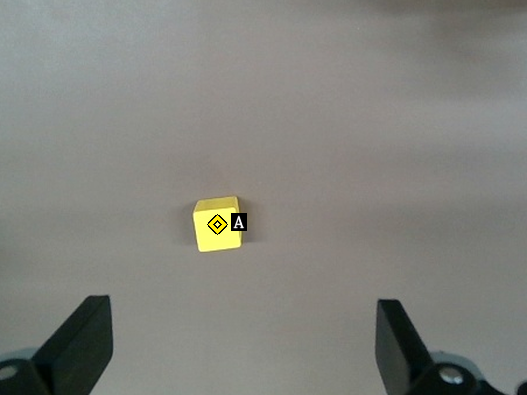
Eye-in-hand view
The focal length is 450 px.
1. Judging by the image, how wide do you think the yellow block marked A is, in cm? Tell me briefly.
Somewhere near 5.6 cm.
